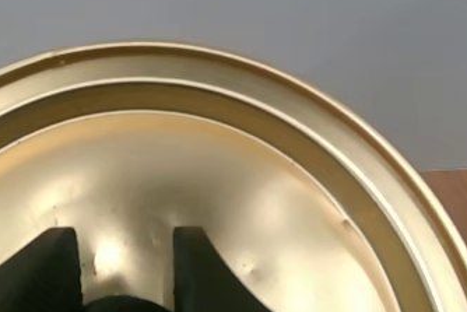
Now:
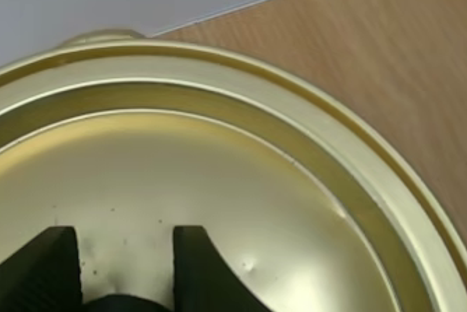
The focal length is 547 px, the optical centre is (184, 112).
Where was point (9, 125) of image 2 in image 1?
moved
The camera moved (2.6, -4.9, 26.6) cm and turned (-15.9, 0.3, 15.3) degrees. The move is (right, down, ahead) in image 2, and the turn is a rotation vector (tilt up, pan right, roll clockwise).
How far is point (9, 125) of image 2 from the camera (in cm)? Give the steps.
Same point in image 1: it moved, so can't triangulate
Depth ≈ 15.1 cm
